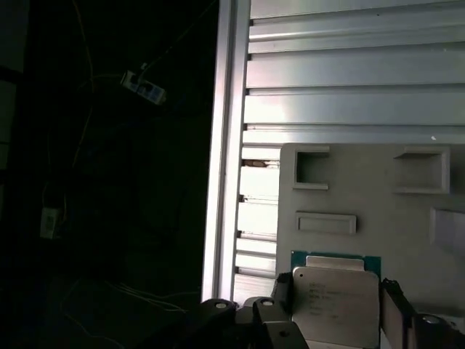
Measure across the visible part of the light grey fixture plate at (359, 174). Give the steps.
Real size ≈ 13.8 cm
Edges: (278, 226), (430, 227)
Size in the image = √((430 − 278)² + (227 − 226)²) = 152 px
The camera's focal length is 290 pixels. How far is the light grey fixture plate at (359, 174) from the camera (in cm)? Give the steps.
Distance = focal length × real size ÷ size in the image = 290 × 13.8 ÷ 152 = 26.3 cm
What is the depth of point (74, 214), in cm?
128.5
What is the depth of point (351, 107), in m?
0.287
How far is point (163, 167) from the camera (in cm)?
118.3
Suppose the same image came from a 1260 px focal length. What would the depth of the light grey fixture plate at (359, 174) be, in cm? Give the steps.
Distance = focal length × real size ÷ size in the image = 1260 × 13.8 ÷ 152 = 114.4 cm
